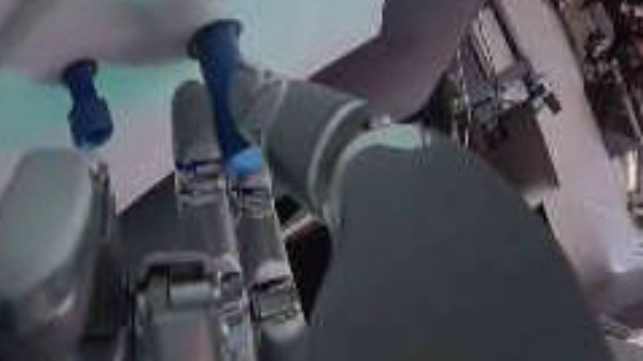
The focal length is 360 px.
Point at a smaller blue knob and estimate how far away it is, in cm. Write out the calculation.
Location: (90, 117)
Edges: (82, 60), (93, 145)
Size in the image = √((93 - 82)² + (145 - 60)²) = 86 px
Physical size ≈ 2.3 cm
Depth = focal length × physical size / size in the image = 360 × 2.3 / 86 = 9.6 cm
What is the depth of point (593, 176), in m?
2.552
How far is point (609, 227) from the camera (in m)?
2.574
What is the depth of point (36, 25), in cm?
7.1
